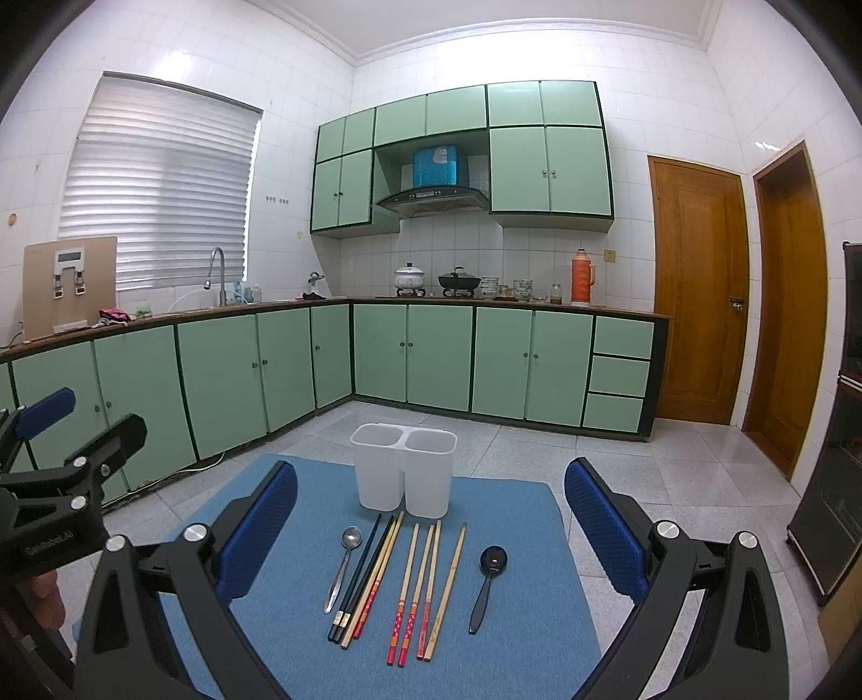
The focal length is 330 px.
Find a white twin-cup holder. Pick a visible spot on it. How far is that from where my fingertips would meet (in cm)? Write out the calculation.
Where the fingertips would meet: at (434, 458), depth ≈ 12.9 cm
White twin-cup holder: at (399, 462), depth ≈ 45.0 cm
Ahead = object depth − fingertip depth = 45.0 − 12.9 = 32.1 cm
Right of the fingertips ≈ -4.6 cm
Down from the fingertips ≈ 9.8 cm
Total distance = √(ahead² + right² + down²) = √(32.1² + (-4.6)² + 9.8²) = 33.9 cm
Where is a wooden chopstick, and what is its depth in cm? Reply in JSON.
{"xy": [396, 628], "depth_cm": 26.6}
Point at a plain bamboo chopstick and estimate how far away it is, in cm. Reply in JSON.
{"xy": [438, 621], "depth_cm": 27.7}
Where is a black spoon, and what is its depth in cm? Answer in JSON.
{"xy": [492, 560], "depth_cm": 36.2}
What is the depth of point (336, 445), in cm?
176.0
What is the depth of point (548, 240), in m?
2.224
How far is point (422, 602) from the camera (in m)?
0.308
